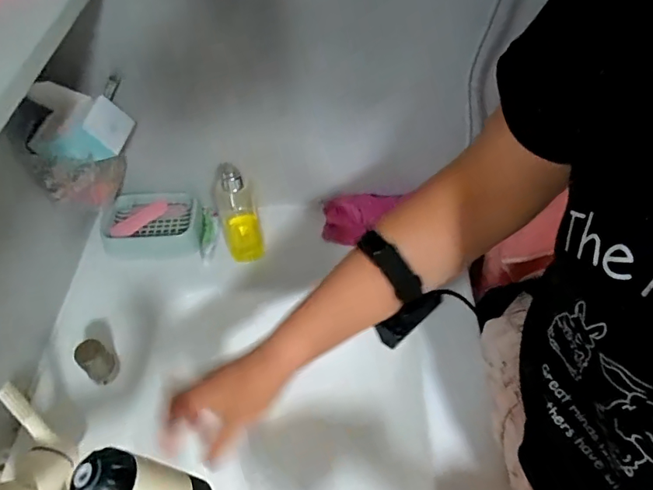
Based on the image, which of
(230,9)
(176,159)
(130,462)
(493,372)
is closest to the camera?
(130,462)

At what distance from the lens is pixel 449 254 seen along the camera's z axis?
1.335 feet

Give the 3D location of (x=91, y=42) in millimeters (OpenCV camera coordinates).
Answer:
(-239, -206, 484)

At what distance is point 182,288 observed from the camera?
61.6 cm

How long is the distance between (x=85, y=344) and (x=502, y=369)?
0.42 metres

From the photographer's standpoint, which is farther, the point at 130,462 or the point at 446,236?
the point at 446,236

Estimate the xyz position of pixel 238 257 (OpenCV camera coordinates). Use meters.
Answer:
(-0.117, 0.017, 0.632)

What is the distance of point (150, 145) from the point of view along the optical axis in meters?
0.67

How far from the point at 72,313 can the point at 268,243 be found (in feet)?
0.84

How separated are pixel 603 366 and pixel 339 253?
0.43 meters

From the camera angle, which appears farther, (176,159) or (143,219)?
(176,159)

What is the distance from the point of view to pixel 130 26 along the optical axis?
0.48 metres

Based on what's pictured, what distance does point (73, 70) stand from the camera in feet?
1.67

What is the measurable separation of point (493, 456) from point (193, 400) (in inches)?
11.39

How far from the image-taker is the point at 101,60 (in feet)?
1.68

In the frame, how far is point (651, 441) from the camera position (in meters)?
0.25

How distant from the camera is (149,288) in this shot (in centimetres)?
61.4

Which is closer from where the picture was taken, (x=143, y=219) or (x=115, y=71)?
(x=115, y=71)

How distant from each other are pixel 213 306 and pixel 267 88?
31.3cm

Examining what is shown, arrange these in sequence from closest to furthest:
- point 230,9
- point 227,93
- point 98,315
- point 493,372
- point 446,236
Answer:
point 446,236 < point 493,372 < point 230,9 < point 98,315 < point 227,93

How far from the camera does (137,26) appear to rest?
1.586ft

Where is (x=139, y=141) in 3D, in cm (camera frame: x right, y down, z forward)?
(-25.9, -14.2, 65.9)

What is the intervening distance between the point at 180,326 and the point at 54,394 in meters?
0.15
